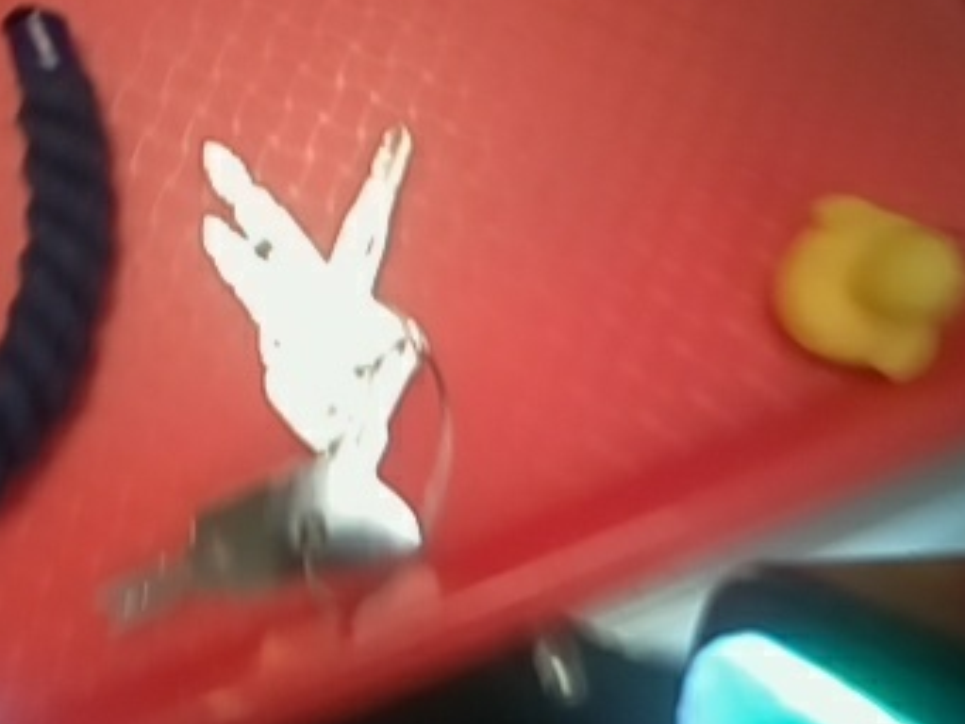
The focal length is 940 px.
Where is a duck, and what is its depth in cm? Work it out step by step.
Position in the image: (870, 289)
Opposite edges: (791, 250), (943, 326)
Apparent span = sqrt((943 - 791)^2 + (326 - 250)^2) = 170 px
True span ≈ 3.1 cm
Depth = focal length * true span / apparent span = 940 * 3.1 / 170 = 17.1 cm
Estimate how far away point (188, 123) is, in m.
0.194
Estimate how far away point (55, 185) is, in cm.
18.0
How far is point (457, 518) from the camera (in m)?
0.189
